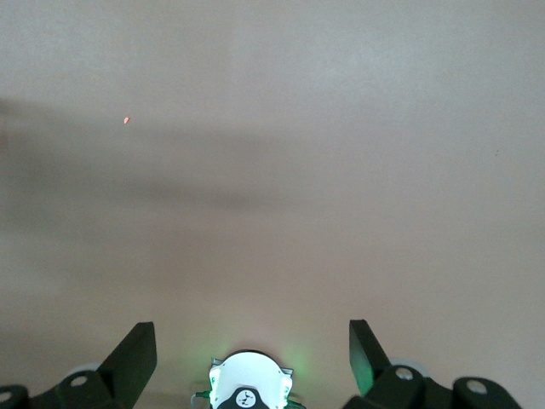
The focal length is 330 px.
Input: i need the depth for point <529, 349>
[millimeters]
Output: 697 mm from the camera.
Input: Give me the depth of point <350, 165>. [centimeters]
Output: Looks like 59.6 cm.
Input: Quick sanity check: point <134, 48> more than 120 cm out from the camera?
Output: nope
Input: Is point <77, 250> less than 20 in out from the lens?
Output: nope
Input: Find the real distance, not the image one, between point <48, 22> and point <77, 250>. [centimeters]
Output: Somewhere around 43.1 cm.
